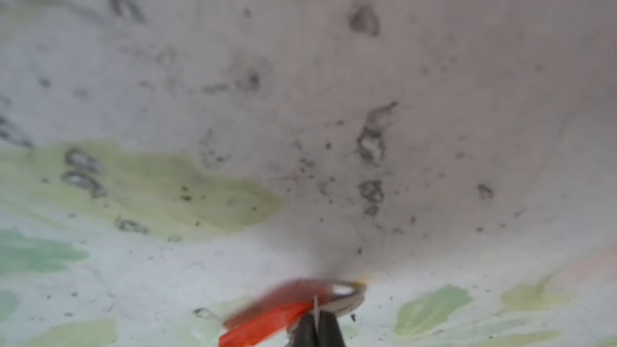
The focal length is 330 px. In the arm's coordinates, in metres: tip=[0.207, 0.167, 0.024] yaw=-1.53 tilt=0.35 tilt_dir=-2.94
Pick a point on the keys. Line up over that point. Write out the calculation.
Keys: at (262, 328)
Spot straight below the gripper: (310, 287)
Offset right in the image ≈ -0.017 m
Offset up in the image ≈ -0.023 m
Image right, in the arm's axes = (cos(yaw), sin(yaw)) = (cos(-1.53), sin(-1.53)) = (0.041, -0.999)
Image up, in the arm's axes = (-sin(yaw), cos(yaw)) = (0.999, 0.041)
Move = offset right × image right + offset up × image up = -0.017 × (0.041, -0.999) + (-0.023) × (0.999, 0.041) = (-0.024, 0.016) m
Goal = tip + move = (0.207, 0.167) + (-0.024, 0.016) = (0.183, 0.183) m
Length of the move = √((-0.024)² + 0.016²) = 0.029 m
Lined up to begin with (within 0.02 m)? 0.029 ≥ 0.02, so no
